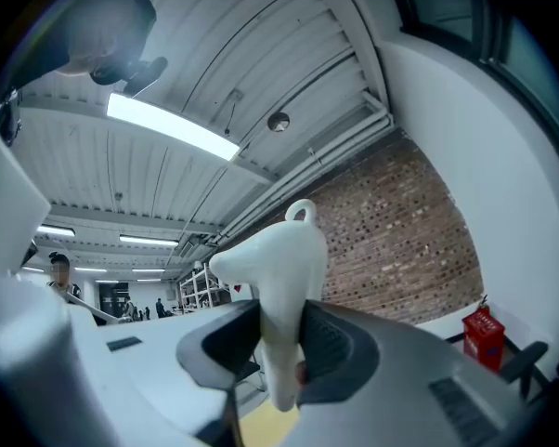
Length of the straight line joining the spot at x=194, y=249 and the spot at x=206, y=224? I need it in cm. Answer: 94 centimetres.
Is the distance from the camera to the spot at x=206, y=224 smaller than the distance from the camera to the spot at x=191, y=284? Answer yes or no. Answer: Yes.
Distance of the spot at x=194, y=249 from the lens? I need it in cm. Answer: 323 centimetres.
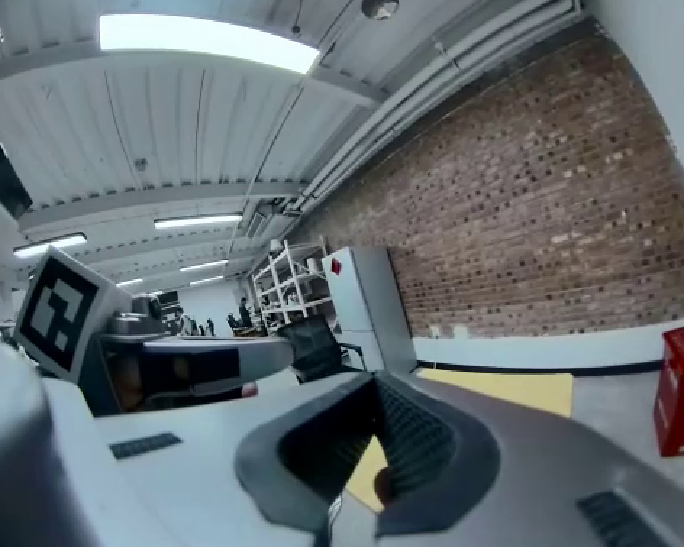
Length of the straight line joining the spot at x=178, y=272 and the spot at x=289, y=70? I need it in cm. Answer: 488 centimetres.
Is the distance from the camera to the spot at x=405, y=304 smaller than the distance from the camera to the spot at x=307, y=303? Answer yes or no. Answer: Yes.
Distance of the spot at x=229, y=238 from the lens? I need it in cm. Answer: 406 centimetres.
